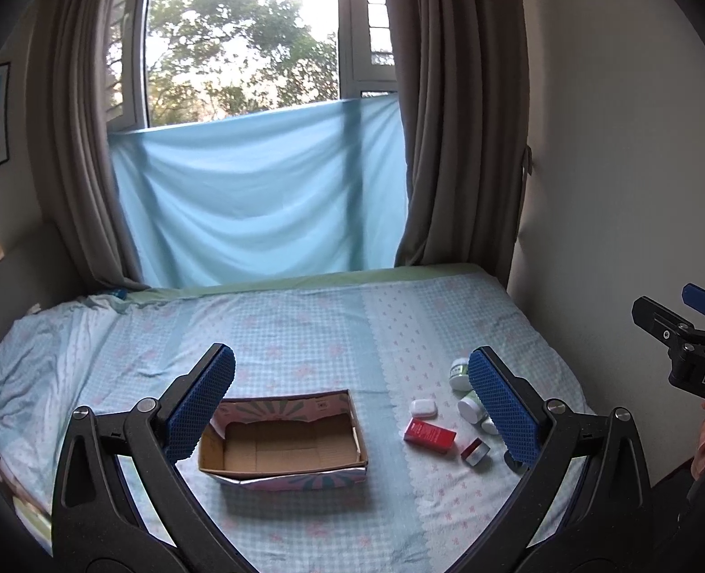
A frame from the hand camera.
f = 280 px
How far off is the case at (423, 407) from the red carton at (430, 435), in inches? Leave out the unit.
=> 3.5
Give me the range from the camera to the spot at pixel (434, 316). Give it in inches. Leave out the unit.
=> 32.6
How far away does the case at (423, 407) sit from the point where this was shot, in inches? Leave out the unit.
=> 23.0
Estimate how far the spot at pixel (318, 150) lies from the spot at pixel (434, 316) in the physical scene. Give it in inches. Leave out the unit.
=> 28.8
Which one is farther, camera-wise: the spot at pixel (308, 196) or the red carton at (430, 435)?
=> spot at pixel (308, 196)
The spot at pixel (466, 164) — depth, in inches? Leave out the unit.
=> 33.2
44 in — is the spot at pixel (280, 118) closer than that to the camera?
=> yep
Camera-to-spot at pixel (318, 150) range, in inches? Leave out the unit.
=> 38.1
